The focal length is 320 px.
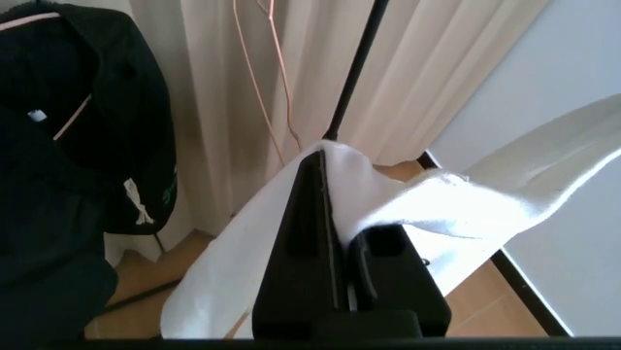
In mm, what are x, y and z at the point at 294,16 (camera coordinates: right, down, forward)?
(-25, -339, 682)

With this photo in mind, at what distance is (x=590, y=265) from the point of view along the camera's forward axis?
3.839 feet

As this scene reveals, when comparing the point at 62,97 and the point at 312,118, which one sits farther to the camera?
the point at 312,118

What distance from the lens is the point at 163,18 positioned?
559 millimetres

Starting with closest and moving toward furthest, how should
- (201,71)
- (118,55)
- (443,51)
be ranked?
(118,55), (201,71), (443,51)

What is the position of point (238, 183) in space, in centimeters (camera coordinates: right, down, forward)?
(-25.1, 3.5, 117.6)

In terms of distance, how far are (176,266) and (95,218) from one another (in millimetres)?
927

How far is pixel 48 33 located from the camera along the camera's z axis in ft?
1.226

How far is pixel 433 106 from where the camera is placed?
1341 millimetres

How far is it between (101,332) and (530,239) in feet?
5.573

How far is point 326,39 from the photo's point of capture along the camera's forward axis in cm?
80.9

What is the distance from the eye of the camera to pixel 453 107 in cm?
144.1

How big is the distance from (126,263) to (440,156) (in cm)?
152.6

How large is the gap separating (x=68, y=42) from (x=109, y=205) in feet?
0.778

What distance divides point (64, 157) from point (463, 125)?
154.1cm

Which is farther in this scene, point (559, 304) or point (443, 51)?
point (559, 304)

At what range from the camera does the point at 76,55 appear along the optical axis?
40.6 cm

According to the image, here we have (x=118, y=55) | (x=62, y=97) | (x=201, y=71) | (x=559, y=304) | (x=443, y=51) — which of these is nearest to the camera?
(x=62, y=97)

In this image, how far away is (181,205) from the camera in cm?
109.9

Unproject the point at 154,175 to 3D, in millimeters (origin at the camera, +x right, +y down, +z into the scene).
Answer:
(-286, 3, 599)

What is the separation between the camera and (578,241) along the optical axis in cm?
118.2

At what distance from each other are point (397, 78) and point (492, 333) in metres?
1.156

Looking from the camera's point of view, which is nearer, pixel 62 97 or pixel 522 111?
pixel 62 97
